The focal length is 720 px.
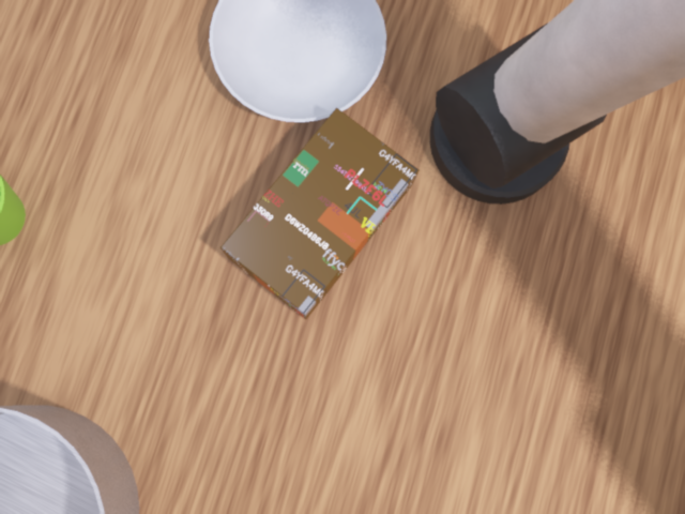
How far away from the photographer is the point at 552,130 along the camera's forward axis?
546mm

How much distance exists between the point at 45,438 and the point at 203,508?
0.513 feet

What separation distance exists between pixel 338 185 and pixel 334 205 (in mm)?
18

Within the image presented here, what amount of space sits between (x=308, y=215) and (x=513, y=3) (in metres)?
0.322

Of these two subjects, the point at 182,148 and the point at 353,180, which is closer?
the point at 353,180

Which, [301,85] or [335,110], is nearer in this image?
[335,110]

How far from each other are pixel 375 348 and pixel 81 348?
0.273 metres

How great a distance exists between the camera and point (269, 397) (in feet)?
2.202

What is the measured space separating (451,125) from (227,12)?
248 mm

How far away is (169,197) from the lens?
0.699 metres

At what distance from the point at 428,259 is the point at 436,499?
22.2 cm

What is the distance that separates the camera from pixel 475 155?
633 millimetres

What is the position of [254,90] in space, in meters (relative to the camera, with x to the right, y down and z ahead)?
(-0.086, -0.162, 0.706)

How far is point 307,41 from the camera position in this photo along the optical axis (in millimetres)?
727

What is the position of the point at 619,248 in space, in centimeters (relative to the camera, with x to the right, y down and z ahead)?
(27.0, -0.8, 70.7)

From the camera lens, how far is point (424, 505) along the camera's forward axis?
66.0 cm

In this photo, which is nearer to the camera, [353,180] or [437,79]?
[353,180]

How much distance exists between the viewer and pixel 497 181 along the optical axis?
24.50 inches

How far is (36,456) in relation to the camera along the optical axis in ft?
2.137

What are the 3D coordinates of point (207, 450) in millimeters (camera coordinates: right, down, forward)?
(-124, 176, 661)

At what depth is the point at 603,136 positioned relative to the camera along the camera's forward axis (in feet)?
2.380
